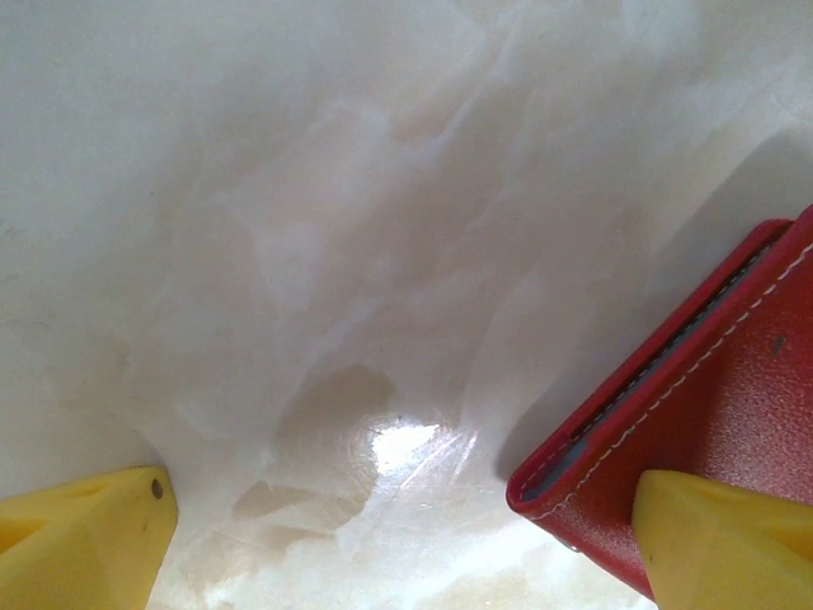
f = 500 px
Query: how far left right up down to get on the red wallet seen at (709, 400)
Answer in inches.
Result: 2.1 in to the right and 0.8 in up
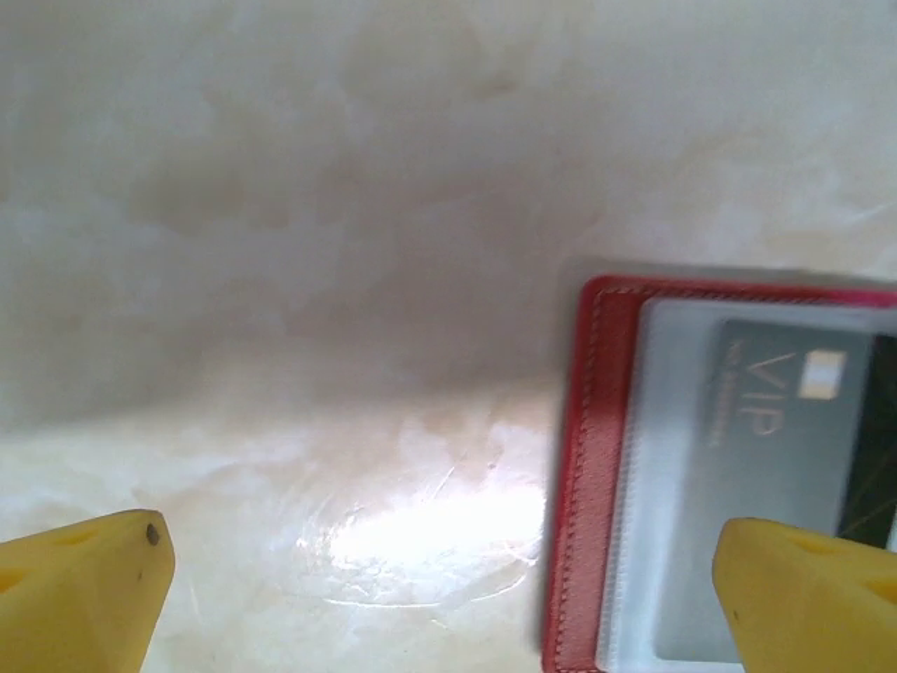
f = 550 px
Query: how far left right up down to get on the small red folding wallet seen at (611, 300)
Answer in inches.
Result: 1.5 in to the right and 1.0 in up
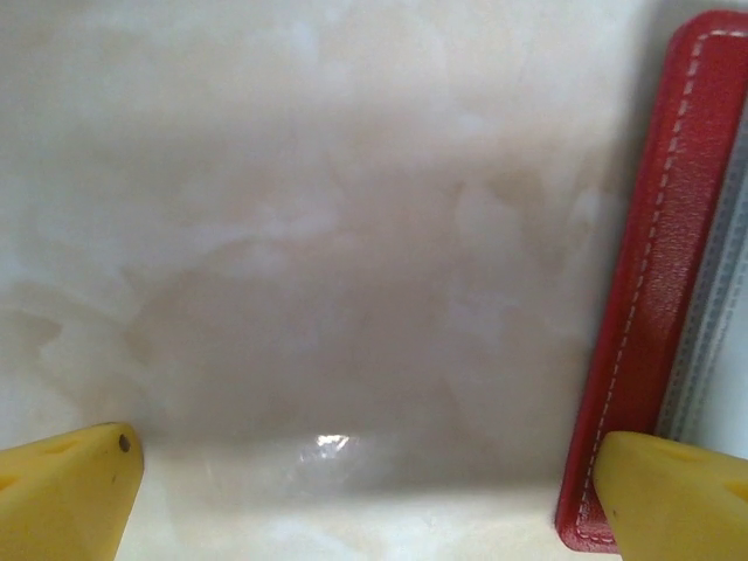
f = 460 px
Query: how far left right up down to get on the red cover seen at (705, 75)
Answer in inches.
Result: 2.1 in to the right and 2.8 in up
